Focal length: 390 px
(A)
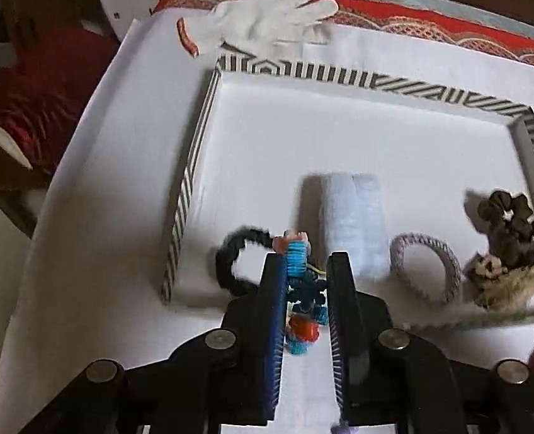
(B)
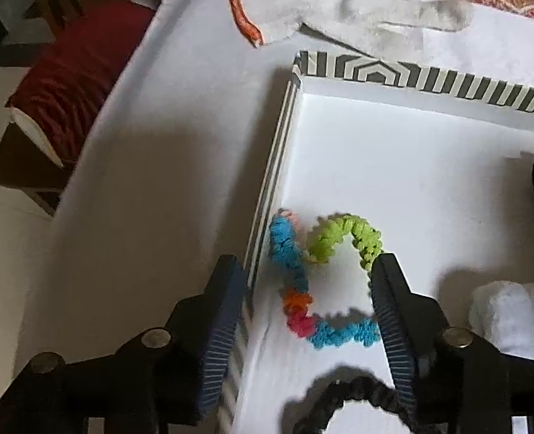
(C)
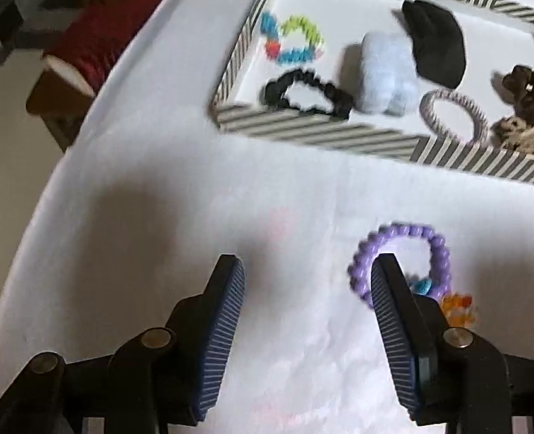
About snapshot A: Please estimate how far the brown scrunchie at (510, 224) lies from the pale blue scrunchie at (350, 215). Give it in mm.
144 mm.
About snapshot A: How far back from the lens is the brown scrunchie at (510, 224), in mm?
275 mm.
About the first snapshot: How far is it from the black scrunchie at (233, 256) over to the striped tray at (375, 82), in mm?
207 mm.
